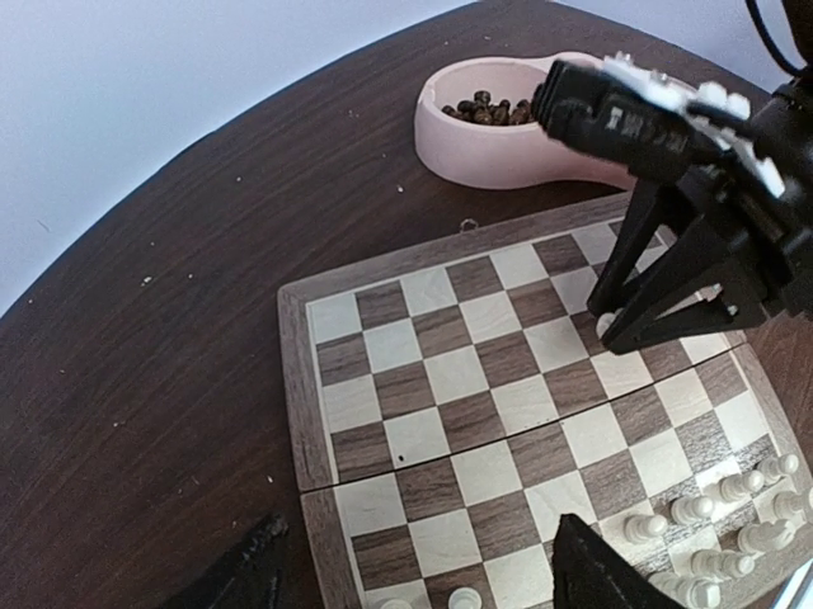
- the pink bowl seen at (470,155) above/below tool axis (wrist cam) (mm): 71 up
- distance camera to the pink bowl seen at (470,155) (mm): 327
- fingertips to the pawn seen at (738,487) along approach axis (mm): 55
- TCP lateral offset to the pink bowl seen at (470,155) (mm): 38 to the right
- gripper lateral delta to the pawn seen at (738,487) (mm): 165 to the right
